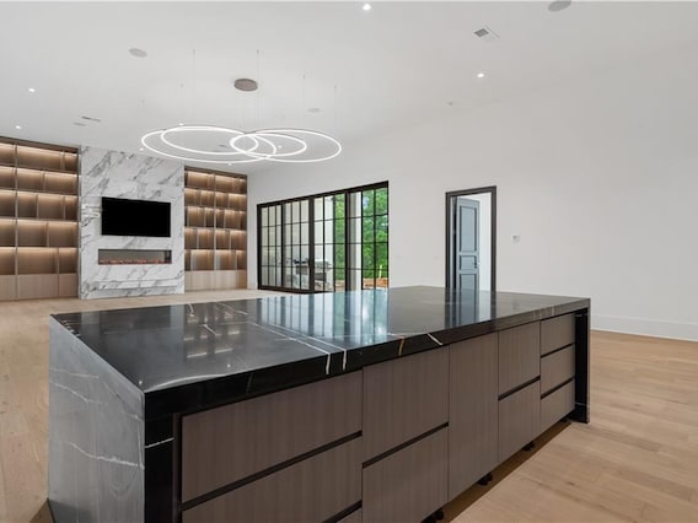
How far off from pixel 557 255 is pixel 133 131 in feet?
25.0

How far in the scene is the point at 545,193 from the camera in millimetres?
6033

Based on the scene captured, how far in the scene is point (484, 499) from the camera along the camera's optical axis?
1736 millimetres

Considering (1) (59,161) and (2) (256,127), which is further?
(1) (59,161)

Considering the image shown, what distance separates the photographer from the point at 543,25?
4.34 metres

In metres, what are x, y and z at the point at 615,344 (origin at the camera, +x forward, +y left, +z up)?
(4.69, -2.91, -0.91)

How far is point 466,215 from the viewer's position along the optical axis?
746 cm

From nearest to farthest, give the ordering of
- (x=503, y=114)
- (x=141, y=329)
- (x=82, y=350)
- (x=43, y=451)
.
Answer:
1. (x=82, y=350)
2. (x=141, y=329)
3. (x=43, y=451)
4. (x=503, y=114)

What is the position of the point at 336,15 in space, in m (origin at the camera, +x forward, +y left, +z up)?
(4.12, 0.13, 2.43)

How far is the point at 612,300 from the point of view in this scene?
544cm

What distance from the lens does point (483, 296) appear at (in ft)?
8.74

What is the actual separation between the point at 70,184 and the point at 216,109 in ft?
15.4

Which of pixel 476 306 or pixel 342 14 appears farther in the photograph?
pixel 342 14

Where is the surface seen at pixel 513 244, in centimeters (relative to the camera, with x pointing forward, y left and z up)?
(641, -247, 25)

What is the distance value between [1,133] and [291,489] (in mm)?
9938

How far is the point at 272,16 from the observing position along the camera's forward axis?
4128mm

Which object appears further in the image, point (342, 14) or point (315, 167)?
point (315, 167)

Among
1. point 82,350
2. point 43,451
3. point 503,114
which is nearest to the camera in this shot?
point 82,350

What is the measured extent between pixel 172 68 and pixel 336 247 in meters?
5.12

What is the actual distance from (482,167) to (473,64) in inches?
73.8

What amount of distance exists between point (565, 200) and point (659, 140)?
3.91ft

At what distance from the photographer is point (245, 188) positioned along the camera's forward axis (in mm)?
11877

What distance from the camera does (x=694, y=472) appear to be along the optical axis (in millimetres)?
1990
